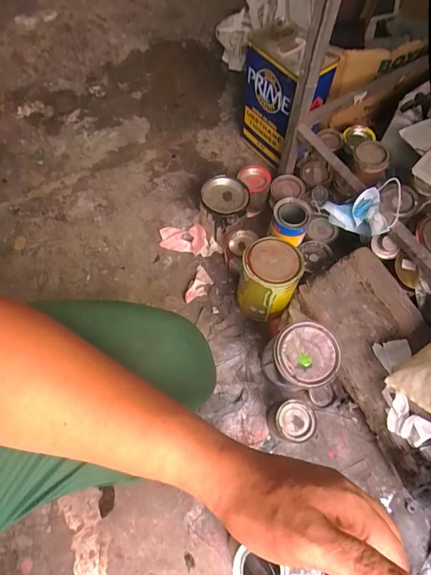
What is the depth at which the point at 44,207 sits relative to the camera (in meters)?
0.826

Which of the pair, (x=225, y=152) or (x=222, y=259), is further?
(x=225, y=152)

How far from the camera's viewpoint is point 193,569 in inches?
21.48

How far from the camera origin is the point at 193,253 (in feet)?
2.456

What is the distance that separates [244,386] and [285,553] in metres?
0.453

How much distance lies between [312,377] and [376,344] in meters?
0.128

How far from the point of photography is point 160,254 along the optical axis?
763mm

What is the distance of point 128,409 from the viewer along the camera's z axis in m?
0.246

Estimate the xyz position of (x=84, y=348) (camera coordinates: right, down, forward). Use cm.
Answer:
(-10.0, 4.7, 27.0)

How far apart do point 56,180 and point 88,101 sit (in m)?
0.250

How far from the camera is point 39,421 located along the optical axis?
240mm

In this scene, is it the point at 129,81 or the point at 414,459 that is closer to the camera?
the point at 414,459

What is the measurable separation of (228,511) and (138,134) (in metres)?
0.875

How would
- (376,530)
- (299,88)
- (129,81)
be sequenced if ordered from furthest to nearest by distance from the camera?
(129,81) → (299,88) → (376,530)

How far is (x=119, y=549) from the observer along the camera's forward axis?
553 millimetres

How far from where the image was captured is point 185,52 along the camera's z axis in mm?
982

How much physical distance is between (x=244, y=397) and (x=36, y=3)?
4.255 ft

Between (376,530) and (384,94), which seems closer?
(376,530)

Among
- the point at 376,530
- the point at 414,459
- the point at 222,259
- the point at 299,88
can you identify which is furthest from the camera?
the point at 222,259

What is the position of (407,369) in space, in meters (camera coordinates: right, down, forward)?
(0.268, 0.114, 0.492)

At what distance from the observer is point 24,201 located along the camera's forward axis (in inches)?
33.34

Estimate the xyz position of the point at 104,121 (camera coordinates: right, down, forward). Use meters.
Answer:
(-0.288, -0.432, 0.918)

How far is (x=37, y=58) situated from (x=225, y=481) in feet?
4.056
